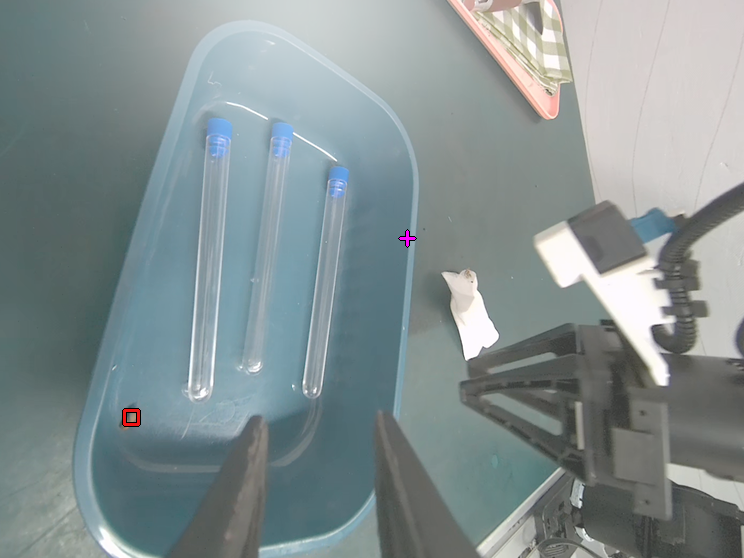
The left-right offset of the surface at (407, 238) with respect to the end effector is 5.8 centimetres to the right.
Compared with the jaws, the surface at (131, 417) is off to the left.
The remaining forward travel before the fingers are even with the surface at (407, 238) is 15.2 centimetres.
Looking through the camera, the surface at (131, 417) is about 18.5 centimetres away.
